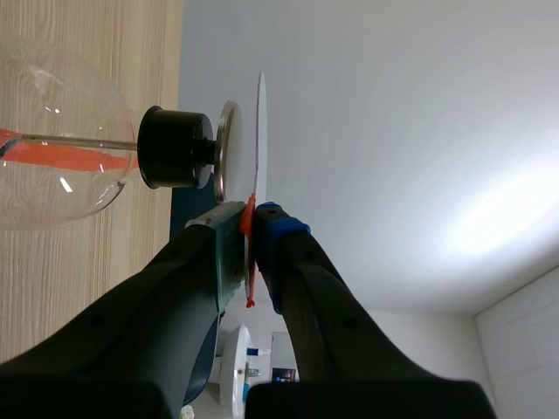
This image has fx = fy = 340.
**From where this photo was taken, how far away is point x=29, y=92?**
0.13 m

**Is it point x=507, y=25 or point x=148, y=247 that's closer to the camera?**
point x=148, y=247

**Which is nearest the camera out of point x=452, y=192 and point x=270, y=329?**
point x=452, y=192

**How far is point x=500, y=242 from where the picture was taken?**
1.80 m

